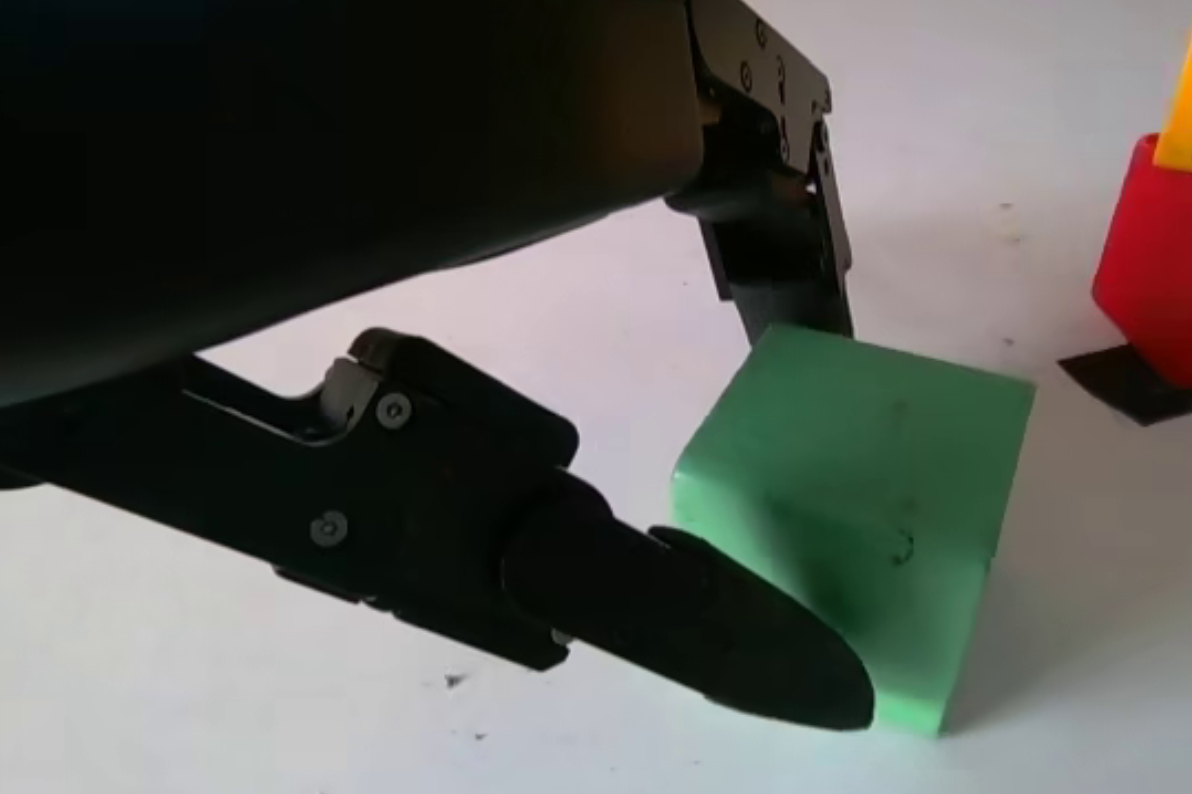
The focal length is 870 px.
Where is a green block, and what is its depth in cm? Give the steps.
Pixel: (848, 467)
Endpoints: (674, 474), (990, 562)
Size in pixels = sqrt((990 - 674)^2 + (562 - 474)^2) = 328 px
Real size ≈ 4.9 cm
Distance = focal length * real size / size in pixels = 870 * 4.9 / 328 = 13.0 cm
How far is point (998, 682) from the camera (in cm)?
16.3
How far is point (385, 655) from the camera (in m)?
0.18
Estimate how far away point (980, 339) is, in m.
0.24
